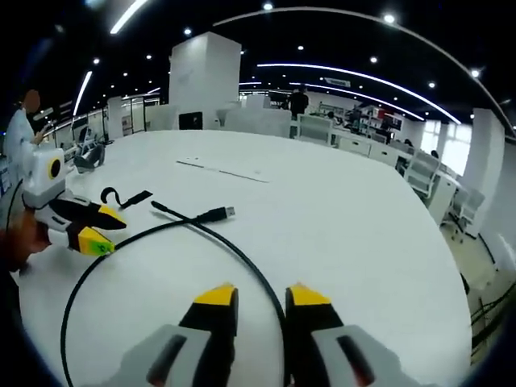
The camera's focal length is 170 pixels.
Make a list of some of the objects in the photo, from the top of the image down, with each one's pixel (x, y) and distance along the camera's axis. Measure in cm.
black monitor: [187, 121], 236.1 cm
white office chair: [313, 129], 189.3 cm
white office chair: [376, 137], 334.0 cm
white desk: [365, 146], 171.5 cm
black USB cable: [219, 214], 22.5 cm

